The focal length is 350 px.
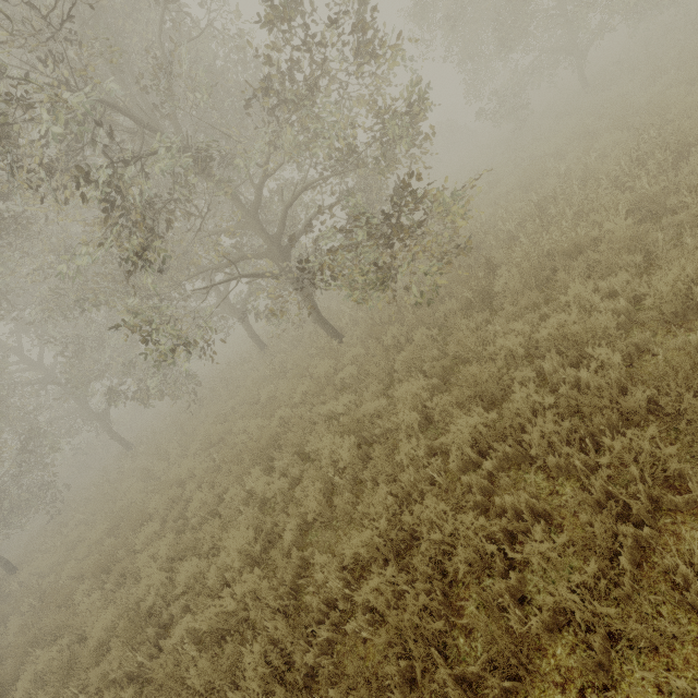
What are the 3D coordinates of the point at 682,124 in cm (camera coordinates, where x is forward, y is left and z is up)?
(659, -629, 423)

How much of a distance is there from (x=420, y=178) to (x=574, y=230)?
2.91 meters

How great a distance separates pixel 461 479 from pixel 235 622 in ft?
12.4

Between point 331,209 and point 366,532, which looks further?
point 331,209

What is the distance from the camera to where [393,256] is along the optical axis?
7.21 meters

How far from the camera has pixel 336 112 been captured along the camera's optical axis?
22.0 feet

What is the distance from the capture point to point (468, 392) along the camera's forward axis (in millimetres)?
5000

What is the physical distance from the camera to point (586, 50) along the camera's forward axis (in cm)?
1462

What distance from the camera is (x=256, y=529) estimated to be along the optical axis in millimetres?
6219

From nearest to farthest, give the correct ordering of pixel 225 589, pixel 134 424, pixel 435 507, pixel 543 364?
pixel 435 507 → pixel 543 364 → pixel 225 589 → pixel 134 424

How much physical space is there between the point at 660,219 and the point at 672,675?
6.64 meters

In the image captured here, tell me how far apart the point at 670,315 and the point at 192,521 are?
934cm

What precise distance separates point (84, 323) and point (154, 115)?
9.57 meters

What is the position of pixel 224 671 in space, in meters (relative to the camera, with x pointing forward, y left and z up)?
(4.14, 1.48, -3.82)

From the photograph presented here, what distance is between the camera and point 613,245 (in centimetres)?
545

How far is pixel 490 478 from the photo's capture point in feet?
14.1

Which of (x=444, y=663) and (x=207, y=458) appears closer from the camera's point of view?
(x=444, y=663)

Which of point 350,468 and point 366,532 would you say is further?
point 350,468

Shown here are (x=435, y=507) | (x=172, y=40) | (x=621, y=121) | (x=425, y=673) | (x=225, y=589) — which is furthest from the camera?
(x=621, y=121)

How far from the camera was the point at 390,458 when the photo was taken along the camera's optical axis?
5145 millimetres

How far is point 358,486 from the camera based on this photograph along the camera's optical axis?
5.71 metres

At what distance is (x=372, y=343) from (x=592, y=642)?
701 cm

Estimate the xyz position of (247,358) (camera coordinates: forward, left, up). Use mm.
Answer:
(16234, 4743, -431)
